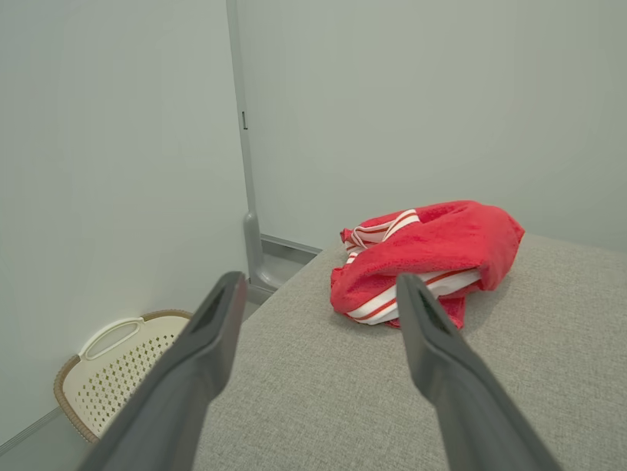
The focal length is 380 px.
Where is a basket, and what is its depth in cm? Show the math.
Location: (121, 365)
Edges: (69, 418), (148, 314)
Span in the image = √((148 − 69)² + (418 − 314)²) = 131 px
True span ≈ 20.4 cm
Distance from the camera = focal length × true span ÷ span in the image = 380 × 20.4 ÷ 131 = 59.2 cm
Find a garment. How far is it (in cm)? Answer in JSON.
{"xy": [425, 258], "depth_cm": 29.2}
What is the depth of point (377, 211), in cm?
91.2
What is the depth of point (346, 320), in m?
0.348
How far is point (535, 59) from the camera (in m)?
0.635
